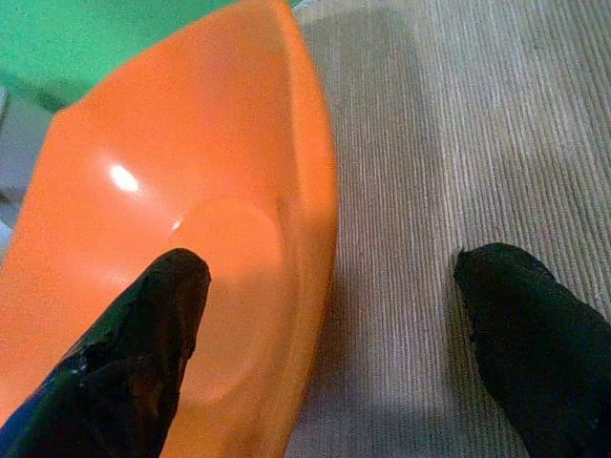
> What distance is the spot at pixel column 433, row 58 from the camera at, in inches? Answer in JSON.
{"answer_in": 5.6}
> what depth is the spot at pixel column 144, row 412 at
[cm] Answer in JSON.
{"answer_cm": 6.7}
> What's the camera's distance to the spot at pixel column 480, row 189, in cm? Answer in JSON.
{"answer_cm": 11.4}
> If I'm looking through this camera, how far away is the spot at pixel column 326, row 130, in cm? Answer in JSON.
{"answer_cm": 8.9}
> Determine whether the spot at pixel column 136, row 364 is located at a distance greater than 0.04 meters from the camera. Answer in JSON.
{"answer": true}
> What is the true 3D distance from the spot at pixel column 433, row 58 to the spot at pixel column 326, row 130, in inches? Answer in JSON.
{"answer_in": 3.1}
